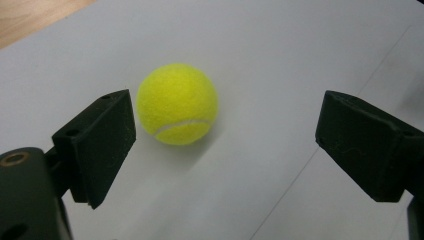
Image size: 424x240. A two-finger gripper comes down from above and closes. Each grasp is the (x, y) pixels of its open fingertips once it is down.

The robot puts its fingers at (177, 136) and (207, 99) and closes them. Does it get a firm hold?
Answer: No

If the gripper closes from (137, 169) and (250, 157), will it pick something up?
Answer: No

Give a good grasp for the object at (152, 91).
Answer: [[124, 113], [229, 106]]

